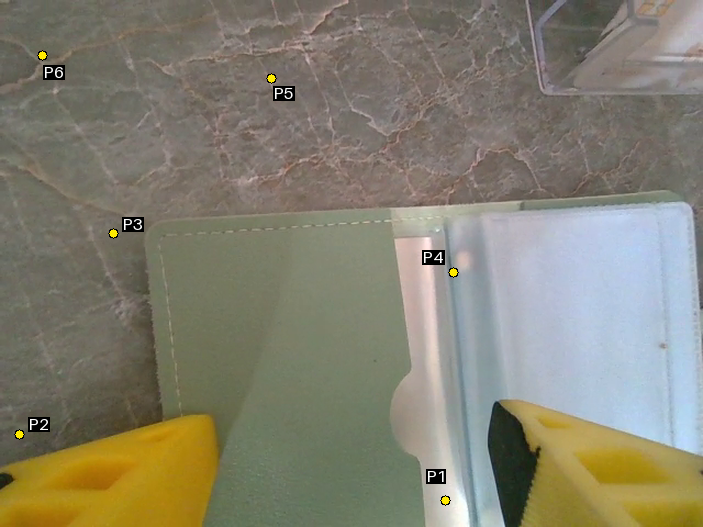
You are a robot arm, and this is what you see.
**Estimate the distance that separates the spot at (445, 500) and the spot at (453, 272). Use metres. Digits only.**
0.062

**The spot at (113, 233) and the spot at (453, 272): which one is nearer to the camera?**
spot at (113, 233)

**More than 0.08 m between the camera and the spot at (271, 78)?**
yes

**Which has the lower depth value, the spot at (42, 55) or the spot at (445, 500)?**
spot at (42, 55)

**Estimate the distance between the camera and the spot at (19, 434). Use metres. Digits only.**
0.086

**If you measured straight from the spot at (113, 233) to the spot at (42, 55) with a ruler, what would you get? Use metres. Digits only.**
0.040

